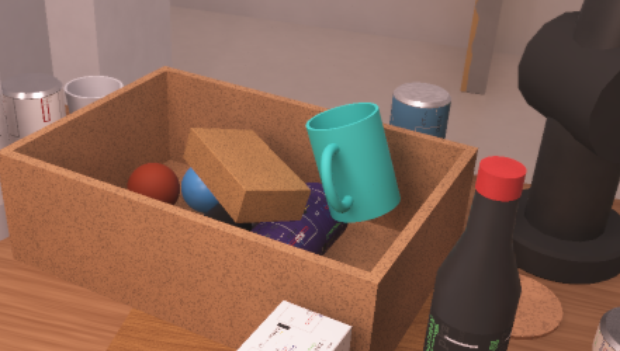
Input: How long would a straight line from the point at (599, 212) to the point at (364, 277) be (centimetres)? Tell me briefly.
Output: About 33 cm, straight-line.
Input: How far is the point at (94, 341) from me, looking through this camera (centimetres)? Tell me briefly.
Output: Roughly 68 cm.
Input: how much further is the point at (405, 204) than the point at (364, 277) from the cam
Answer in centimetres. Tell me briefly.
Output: 25 cm farther.
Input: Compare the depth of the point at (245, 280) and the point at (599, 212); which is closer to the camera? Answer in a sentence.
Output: Pretty sure it's the point at (245, 280).
